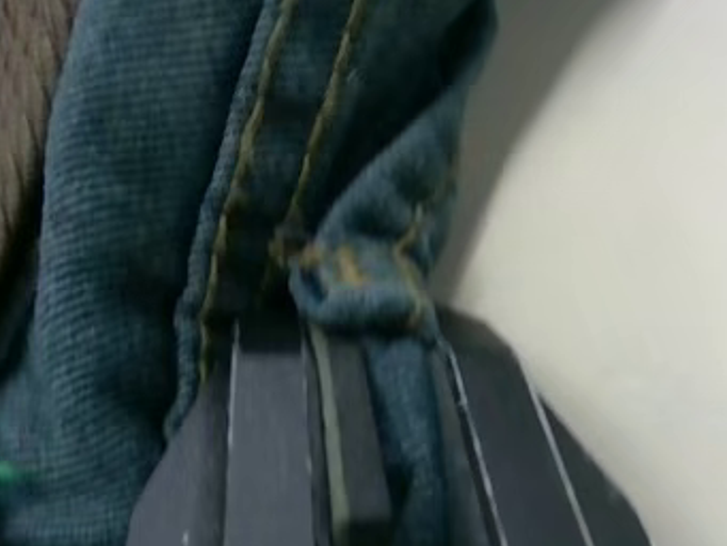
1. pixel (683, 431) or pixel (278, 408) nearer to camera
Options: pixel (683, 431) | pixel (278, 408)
pixel (278, 408)
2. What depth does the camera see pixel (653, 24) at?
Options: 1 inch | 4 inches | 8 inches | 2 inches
4 inches
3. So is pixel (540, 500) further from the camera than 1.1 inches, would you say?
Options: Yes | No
Yes
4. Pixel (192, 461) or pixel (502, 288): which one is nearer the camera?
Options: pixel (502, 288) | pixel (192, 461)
pixel (192, 461)
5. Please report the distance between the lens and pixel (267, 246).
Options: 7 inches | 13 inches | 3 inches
3 inches
